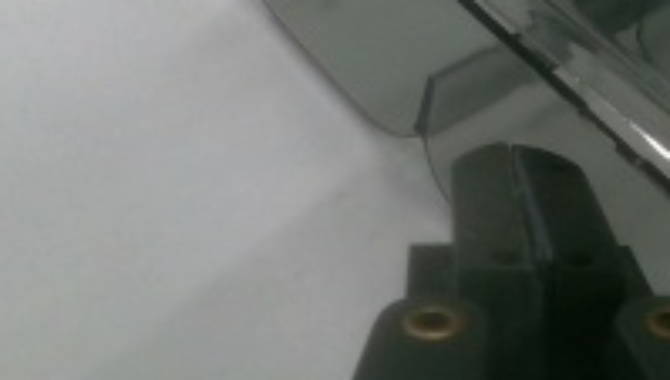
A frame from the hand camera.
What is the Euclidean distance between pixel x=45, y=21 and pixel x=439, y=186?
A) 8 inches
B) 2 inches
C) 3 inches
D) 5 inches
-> C
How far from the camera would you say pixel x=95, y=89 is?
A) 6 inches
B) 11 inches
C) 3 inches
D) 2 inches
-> A
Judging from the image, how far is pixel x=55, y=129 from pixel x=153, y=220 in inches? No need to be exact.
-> 1 inch
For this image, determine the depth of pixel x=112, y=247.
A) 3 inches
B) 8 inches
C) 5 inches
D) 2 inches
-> C
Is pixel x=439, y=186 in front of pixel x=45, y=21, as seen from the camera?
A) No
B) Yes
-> B
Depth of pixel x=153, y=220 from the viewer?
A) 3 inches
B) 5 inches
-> B
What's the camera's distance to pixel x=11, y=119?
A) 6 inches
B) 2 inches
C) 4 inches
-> A
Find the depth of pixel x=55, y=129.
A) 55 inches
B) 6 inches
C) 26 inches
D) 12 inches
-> B
